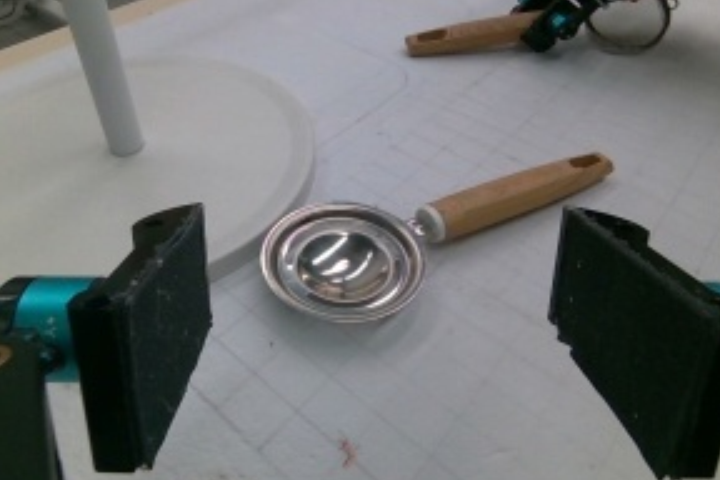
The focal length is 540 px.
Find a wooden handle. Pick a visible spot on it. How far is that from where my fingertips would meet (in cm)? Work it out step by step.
Where the fingertips would meet: pixel (373, 250), depth ≈ 11.4 cm
Wooden handle: pixel (483, 206), depth ≈ 26.2 cm
Ahead = object depth - fingertip depth = 26.2 - 11.4 = 14.8 cm
Right of the fingertips ≈ 6.6 cm
Down from the fingertips ≈ -1.1 cm
Distance = sqrt(ahead^2 + right^2 + down^2) = sqrt(14.8^2 + 6.6^2 + (-1.1)^2) = 16.2 cm
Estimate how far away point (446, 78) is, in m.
0.38
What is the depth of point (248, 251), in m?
0.26
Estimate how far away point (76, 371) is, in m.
0.08
